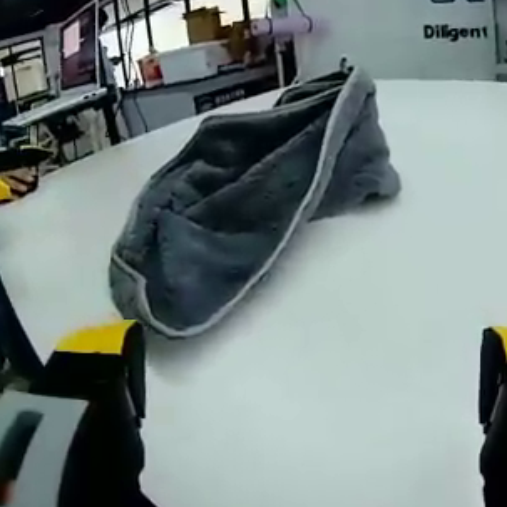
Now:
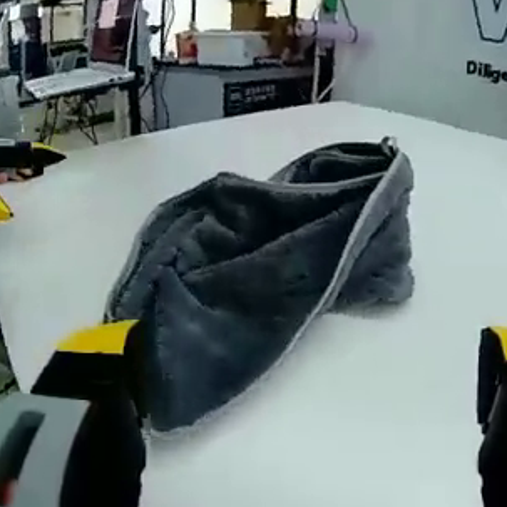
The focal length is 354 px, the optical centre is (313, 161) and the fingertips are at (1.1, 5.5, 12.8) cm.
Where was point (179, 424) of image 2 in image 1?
[190, 325]
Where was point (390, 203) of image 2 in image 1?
[357, 105]
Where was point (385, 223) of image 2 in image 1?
[357, 124]
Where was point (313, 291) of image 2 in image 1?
[302, 194]
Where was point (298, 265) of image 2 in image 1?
[286, 175]
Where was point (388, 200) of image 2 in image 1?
[354, 103]
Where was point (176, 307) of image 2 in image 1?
[177, 234]
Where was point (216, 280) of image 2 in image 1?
[211, 208]
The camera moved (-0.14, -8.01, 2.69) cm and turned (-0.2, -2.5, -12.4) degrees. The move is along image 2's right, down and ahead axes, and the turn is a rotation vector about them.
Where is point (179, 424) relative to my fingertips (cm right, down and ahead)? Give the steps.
Same point in image 1: (190, 325)
Lens distortion: too large to triangulate
Depth ≈ 15.7 cm
Right of the camera ≈ -8.0 cm
Down from the camera ≈ 15.7 cm
Offset = (right, down, depth) − fingertips = (-8.0, 15.7, 15.7) − (1.1, 5.5, 12.8) = (-9.1, 10.2, 2.9) cm
Would closing now pinch that exact spot? no
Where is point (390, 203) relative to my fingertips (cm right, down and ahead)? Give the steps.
Same point in image 1: (357, 105)
Lens distortion: small
Without the rotation = (357, 105) rotated by (0.2, 2.5, 12.4) degrees = (384, 116)
Shift in y = 116 − 203 = -87 px
Pixels from centre = 116 − 161 = -45 px
Depth = (focal length × move down − pixels from centre × move ahead) ÷ shift = (354 × (-8.01) − (-45) × 2.69) ÷ (-87) = (-2835.54 − (-121.05)) ÷ (-87) = -2714.49 ÷ (-87) = 31.2 cm
Right of the camera ≈ 7.0 cm
Down from the camera ≈ 3.8 cm
Offset = (right, down, depth) − fingertips = (7.0, 3.8, 31.2) − (1.1, 5.5, 12.8) = (5.9, -1.7, 18.4) cm
Would closing now pinch that exact spot? no
